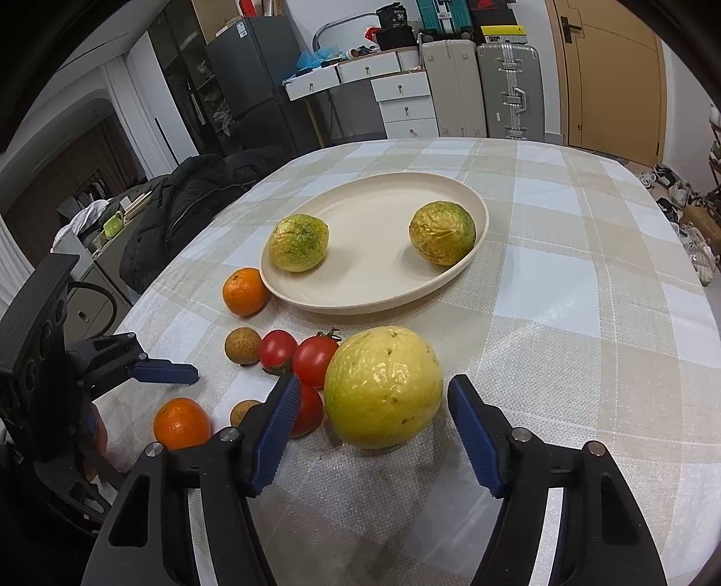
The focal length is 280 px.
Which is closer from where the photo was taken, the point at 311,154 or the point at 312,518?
the point at 312,518

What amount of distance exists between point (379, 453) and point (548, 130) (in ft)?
7.332

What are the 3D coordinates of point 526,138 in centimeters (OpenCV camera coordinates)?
(84.8, -97.3, 114.6)

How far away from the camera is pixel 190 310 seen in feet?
0.833

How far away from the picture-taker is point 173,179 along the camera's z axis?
1.891 ft

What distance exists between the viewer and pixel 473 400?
95 millimetres

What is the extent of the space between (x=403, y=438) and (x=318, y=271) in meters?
0.164

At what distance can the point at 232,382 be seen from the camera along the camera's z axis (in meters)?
0.179

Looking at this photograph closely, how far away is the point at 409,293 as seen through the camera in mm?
157

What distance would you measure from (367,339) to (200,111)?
9.673ft

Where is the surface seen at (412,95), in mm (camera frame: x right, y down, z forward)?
(222, -1254, 1229)

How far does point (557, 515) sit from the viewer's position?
0.081 metres

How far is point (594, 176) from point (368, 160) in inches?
13.86

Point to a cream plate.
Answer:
[360,297]

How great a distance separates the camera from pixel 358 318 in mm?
190

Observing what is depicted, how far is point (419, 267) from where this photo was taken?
20.3 centimetres

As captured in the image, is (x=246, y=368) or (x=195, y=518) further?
(x=246, y=368)

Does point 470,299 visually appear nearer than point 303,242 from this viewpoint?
Yes

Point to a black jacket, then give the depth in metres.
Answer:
(189, 198), 0.590 metres
